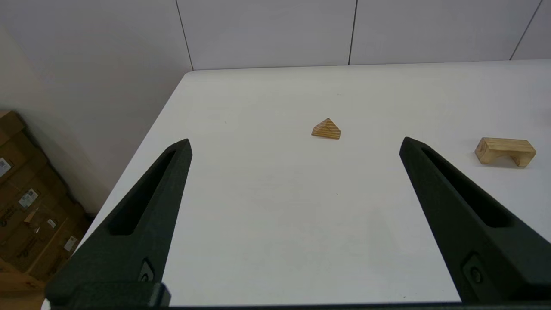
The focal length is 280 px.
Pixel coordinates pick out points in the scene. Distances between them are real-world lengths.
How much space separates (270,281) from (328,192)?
14.6cm

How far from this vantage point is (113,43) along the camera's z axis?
2.183 ft

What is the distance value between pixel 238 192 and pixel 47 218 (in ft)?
3.39

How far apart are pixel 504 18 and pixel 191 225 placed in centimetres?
77.8

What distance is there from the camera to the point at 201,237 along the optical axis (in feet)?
1.10

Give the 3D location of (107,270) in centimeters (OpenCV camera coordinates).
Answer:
(-3.8, 2.5, 6.1)

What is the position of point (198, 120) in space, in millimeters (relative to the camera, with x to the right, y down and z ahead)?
(-156, -74, 534)

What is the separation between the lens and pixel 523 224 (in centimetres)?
7.3

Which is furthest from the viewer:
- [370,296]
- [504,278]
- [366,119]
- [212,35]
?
[212,35]

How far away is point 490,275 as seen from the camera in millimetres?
70

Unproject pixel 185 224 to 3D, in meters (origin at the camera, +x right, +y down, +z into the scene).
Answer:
(-0.119, 0.083, 0.351)

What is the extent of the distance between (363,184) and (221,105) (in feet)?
1.10

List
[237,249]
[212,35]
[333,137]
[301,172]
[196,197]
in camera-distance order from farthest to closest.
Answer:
[212,35] → [333,137] → [301,172] → [196,197] → [237,249]

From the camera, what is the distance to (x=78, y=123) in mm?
832

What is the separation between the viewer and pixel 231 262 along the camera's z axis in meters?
0.31

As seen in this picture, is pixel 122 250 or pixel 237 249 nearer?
pixel 122 250

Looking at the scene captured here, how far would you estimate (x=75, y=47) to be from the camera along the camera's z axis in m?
0.67

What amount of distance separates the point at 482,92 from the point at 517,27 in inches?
8.09

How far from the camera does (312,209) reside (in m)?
0.36

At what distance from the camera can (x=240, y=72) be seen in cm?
68.9

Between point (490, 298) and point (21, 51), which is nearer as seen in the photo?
point (490, 298)

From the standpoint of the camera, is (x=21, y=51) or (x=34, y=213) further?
(x=34, y=213)

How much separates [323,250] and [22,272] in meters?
1.14
